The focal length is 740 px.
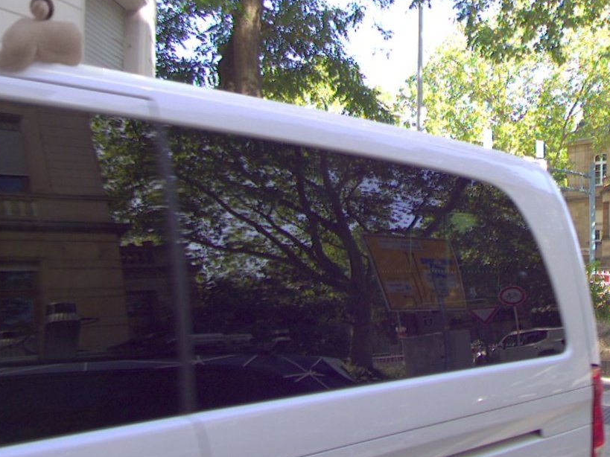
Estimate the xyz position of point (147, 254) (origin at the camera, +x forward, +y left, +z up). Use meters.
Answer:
(1.37, 0.28, -0.05)

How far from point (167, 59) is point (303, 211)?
39cm

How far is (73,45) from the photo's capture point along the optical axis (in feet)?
4.41

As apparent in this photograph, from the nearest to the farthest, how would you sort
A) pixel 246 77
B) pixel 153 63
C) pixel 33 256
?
pixel 33 256 → pixel 246 77 → pixel 153 63

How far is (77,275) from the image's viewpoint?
4.15 feet

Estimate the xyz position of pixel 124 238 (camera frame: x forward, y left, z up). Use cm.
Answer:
(131, 30, -2)

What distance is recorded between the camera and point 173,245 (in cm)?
139

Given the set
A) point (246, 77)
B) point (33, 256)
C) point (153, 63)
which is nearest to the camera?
point (33, 256)

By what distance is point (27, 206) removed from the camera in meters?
1.32

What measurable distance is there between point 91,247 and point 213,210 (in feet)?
0.80

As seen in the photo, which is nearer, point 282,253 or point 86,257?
point 86,257

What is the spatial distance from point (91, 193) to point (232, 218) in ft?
0.87

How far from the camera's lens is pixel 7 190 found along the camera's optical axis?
1271 mm

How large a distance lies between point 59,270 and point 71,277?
0.15ft

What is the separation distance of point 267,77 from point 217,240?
0.31 m

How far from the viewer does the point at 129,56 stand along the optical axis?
1.33 m

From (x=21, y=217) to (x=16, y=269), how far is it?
0.27 feet

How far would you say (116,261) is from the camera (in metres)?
1.31

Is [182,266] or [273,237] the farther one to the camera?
[273,237]

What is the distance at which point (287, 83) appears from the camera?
140cm

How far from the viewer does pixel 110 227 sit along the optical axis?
4.37ft

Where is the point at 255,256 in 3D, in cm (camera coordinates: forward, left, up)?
(149, 9, -5)

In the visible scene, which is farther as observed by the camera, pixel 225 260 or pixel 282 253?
pixel 282 253
